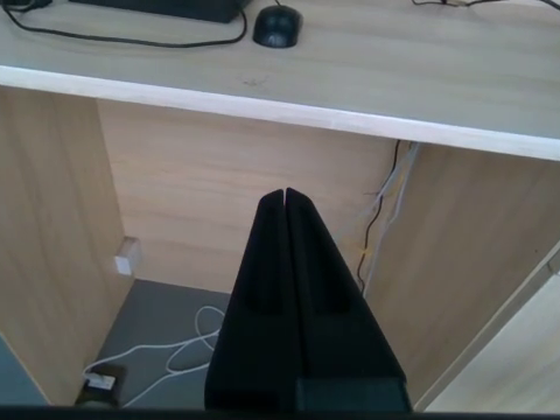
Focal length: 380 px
nearer the camera? the point at (355, 43) or the point at (42, 349) the point at (355, 43)
Which is farther from the spot the photo was taken from, the point at (191, 237) or the point at (84, 252)? the point at (191, 237)
I want to know how far the point at (158, 350) is from the camera. I need it in cm. 116 cm
What distance is the point at (15, 236) from the camera at (cm)? 68 cm
From this vantage point, how far off is the point at (481, 209) (cm)? 62 cm
